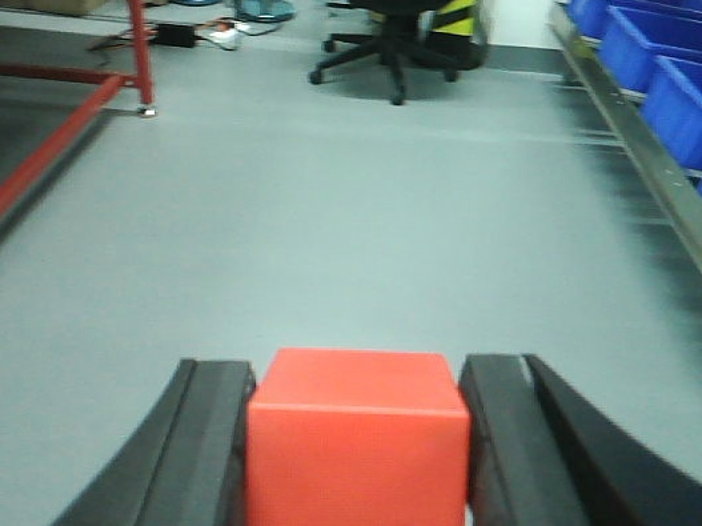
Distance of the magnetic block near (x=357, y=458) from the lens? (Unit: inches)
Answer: 4.0
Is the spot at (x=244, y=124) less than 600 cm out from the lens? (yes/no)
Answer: Yes.
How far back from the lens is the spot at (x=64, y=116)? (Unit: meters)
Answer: 2.343
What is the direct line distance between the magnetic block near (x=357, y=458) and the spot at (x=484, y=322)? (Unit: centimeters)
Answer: 153.8
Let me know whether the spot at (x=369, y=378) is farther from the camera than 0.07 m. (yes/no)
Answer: Yes.
